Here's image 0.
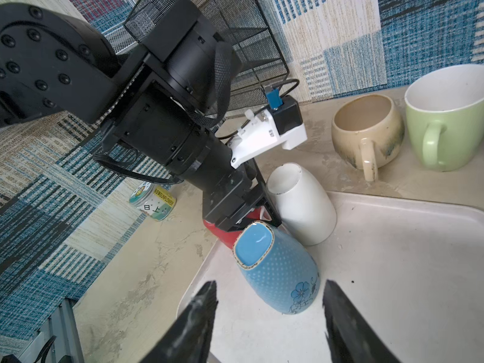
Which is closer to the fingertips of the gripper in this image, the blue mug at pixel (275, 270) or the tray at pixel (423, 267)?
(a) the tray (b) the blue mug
(b) the blue mug
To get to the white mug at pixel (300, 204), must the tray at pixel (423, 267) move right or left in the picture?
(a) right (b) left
(b) left
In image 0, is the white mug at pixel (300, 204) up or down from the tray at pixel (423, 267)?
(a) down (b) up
(b) up
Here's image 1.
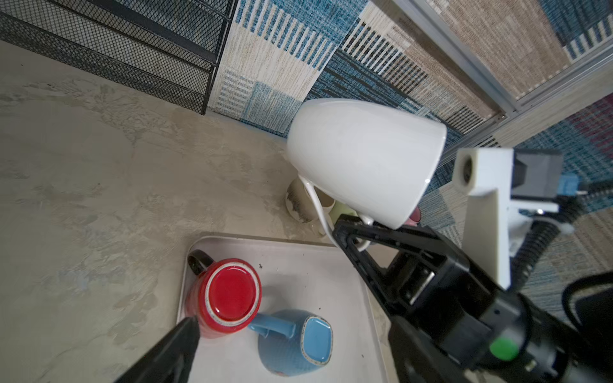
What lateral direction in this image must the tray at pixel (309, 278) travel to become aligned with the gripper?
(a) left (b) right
(a) left
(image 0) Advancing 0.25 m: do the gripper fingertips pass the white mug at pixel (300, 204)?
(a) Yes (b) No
(a) Yes
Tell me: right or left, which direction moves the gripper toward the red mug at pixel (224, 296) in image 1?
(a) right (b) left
(b) left
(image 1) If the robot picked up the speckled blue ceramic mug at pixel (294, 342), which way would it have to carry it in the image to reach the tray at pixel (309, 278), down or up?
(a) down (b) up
(b) up
